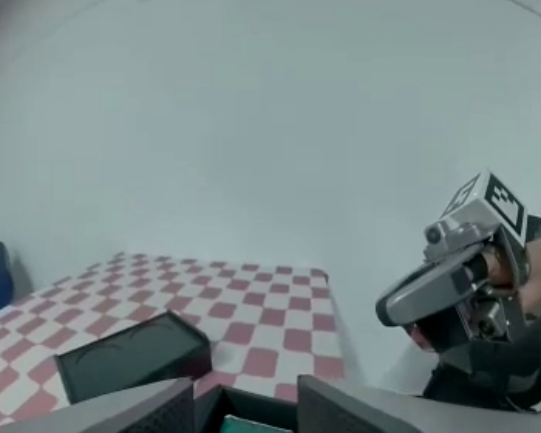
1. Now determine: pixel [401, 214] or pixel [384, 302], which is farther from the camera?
pixel [401, 214]
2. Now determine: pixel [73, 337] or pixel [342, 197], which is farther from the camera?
pixel [342, 197]
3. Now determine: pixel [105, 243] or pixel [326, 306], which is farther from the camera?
pixel [105, 243]
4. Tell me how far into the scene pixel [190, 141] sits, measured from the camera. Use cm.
approx. 91 cm
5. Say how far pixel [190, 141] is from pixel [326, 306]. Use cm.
approx. 80 cm
